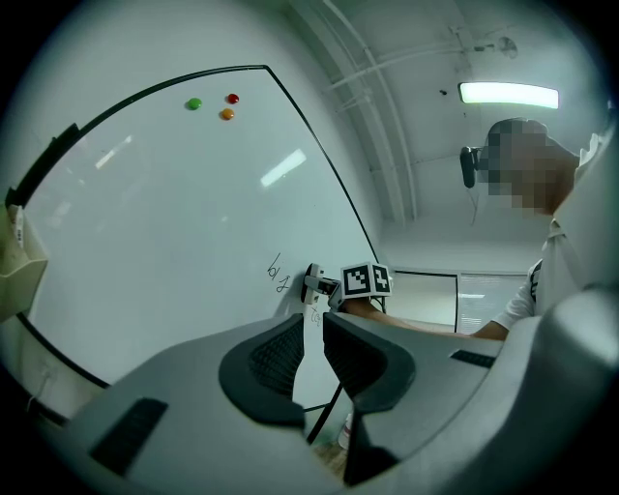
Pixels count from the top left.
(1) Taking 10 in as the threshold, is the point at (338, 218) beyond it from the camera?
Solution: yes
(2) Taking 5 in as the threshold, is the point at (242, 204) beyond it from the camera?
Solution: yes
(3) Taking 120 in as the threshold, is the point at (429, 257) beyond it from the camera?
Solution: no
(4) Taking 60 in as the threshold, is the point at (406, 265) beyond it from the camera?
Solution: yes
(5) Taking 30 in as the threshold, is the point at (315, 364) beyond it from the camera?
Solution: no
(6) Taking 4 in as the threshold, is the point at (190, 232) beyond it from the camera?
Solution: yes
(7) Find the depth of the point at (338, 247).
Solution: 23 in
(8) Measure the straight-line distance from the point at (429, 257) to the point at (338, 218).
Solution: 87 in
